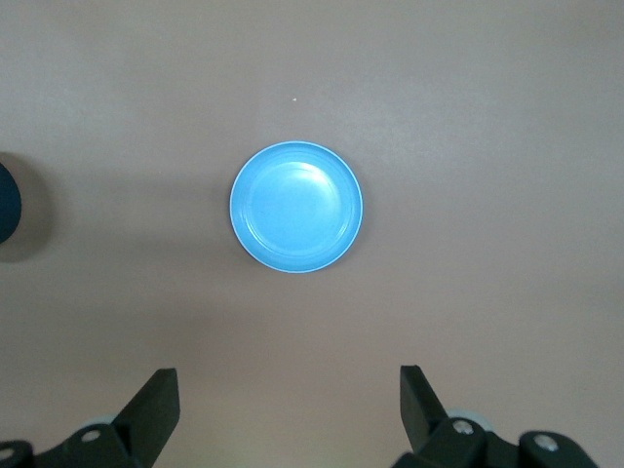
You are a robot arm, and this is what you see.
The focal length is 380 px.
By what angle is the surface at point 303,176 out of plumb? 89 degrees.
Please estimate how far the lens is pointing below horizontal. 78 degrees.
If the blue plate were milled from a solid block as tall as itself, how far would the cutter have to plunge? 0.5 inches.
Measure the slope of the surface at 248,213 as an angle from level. 21 degrees.
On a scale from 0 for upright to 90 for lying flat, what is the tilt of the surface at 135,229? 90 degrees.
